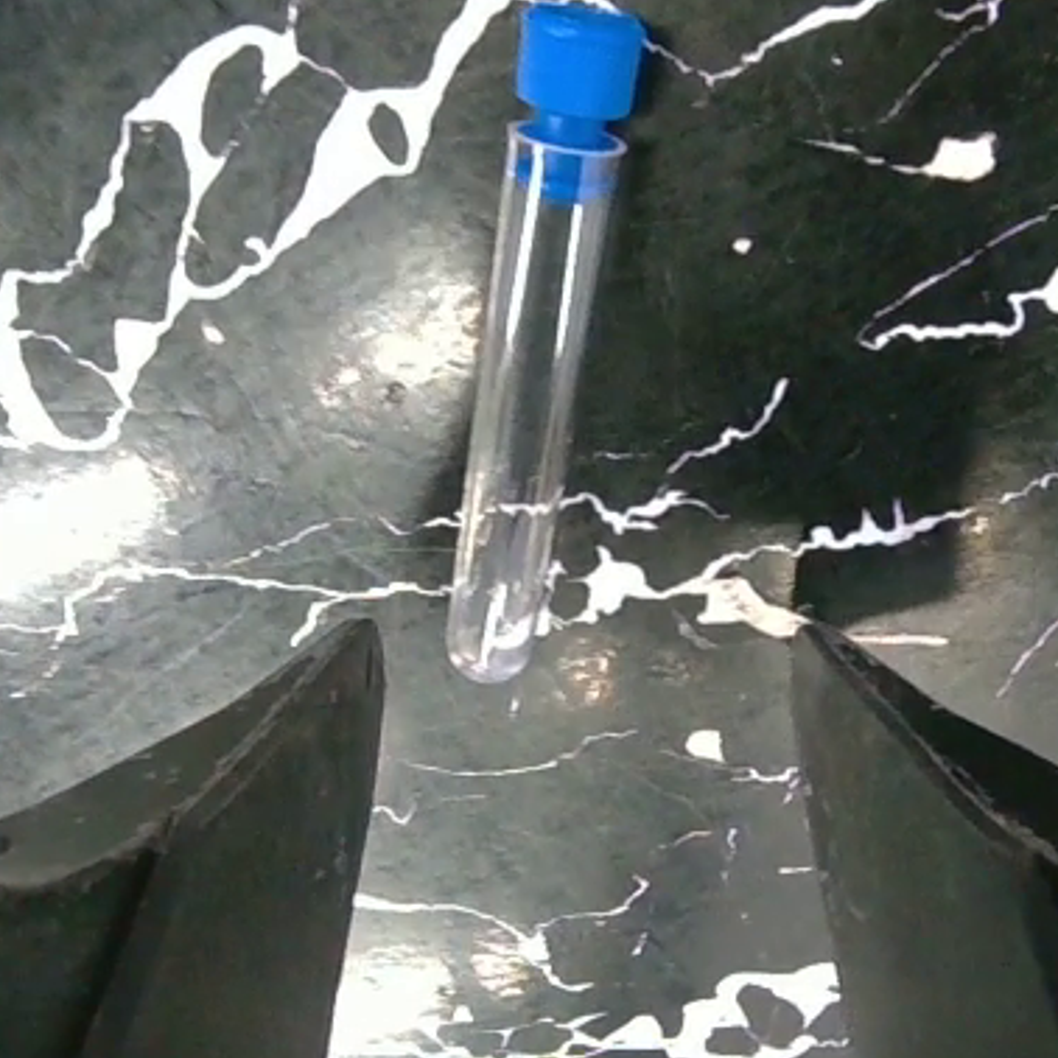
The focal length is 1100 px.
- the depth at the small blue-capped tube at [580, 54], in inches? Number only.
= 4.4
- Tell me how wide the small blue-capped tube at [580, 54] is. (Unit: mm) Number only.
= 12
